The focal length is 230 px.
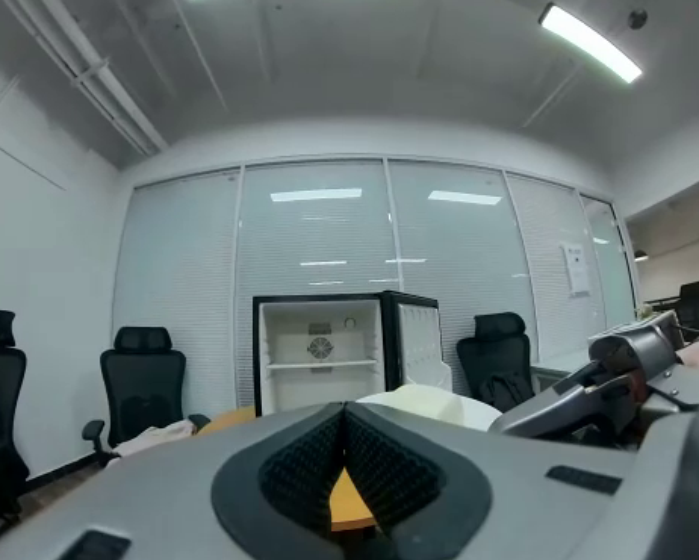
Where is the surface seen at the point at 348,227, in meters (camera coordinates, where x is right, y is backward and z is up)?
(-0.004, -1.478, 0.343)

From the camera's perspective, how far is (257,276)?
4.464ft

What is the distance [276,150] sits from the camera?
159.4 cm

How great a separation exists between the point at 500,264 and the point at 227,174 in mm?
2123

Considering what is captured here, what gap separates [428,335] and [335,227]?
93.6 centimetres

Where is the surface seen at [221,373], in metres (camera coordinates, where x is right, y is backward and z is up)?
(-0.771, -1.198, -0.557)

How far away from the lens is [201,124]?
5.385 feet

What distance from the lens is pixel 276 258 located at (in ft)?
4.582

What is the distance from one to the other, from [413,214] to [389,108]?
1.116m

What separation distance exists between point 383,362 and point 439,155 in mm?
1753

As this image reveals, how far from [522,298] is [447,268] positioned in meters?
0.658

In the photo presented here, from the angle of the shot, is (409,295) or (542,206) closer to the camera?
(409,295)

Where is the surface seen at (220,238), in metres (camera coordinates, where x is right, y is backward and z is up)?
(-0.867, -1.404, 0.289)

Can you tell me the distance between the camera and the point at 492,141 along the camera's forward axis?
5.883 ft

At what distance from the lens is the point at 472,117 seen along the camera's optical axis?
185.3 centimetres

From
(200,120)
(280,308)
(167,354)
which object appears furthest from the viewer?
(200,120)

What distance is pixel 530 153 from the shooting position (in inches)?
71.52

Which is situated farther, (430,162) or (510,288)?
(430,162)

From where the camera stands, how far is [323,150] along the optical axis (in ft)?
5.302

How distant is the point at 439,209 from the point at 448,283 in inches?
21.49

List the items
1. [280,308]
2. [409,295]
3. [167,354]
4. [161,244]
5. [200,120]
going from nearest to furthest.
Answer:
1. [280,308]
2. [409,295]
3. [167,354]
4. [161,244]
5. [200,120]

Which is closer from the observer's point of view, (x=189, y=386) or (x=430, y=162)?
(x=189, y=386)

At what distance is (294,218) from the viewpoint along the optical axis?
57.91 inches
